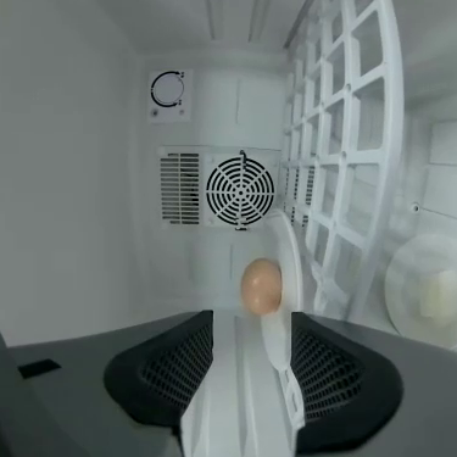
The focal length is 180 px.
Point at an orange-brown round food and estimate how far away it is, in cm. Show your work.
Position in the image: (260, 284)
Endpoints: (261, 258), (261, 316)
Apparent size = 316 - 258 = 58 px
Actual size ≈ 5.1 cm
Distance from the camera = focal length × actual size / apparent size = 180 × 5.1 / 58 = 15.8 cm
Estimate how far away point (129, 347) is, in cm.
5.0
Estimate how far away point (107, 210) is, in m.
0.154
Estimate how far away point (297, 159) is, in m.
0.152
